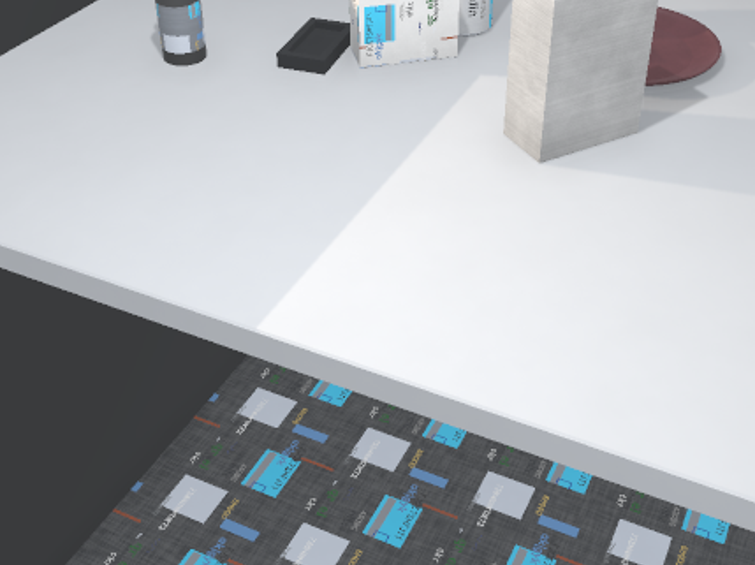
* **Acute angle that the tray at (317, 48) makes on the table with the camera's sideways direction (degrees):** 70 deg
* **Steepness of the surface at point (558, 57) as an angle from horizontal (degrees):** 90 deg
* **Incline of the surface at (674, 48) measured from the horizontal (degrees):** 0 deg
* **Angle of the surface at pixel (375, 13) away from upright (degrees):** 0 deg
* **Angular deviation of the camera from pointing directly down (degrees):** 51 deg
